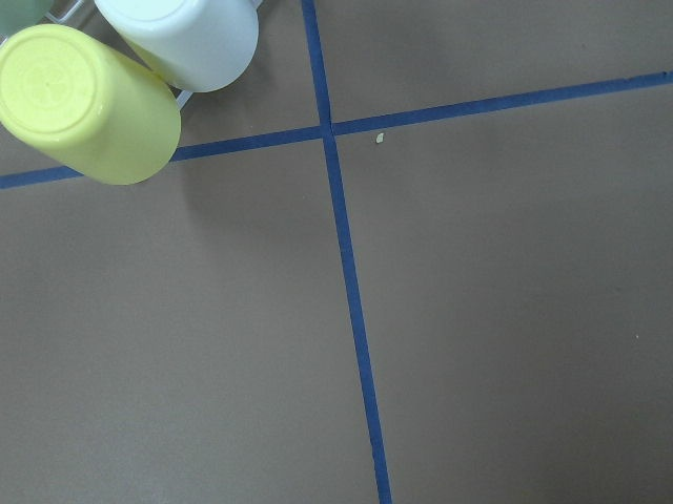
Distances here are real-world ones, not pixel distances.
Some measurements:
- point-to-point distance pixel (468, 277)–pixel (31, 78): 309 mm
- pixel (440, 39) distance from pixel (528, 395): 289 mm
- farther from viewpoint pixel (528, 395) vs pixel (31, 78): pixel (528, 395)
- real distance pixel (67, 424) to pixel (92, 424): 20 mm
